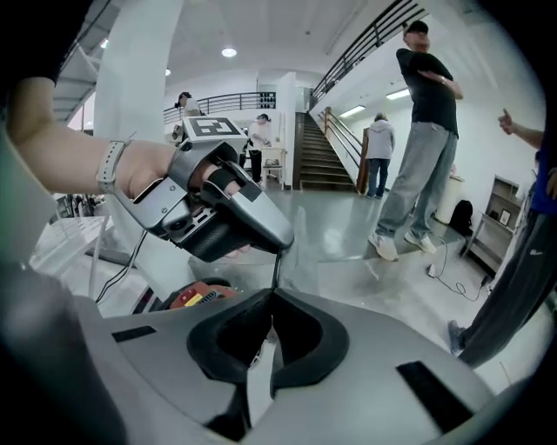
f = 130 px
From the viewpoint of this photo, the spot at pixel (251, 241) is 0.14 meters away.
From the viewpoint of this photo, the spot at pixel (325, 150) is 3.03 meters away.
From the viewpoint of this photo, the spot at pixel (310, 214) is 1.34 meters away.
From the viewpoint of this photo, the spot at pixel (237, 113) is 3.98 meters away.
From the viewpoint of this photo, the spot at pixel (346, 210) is 1.46 meters away.
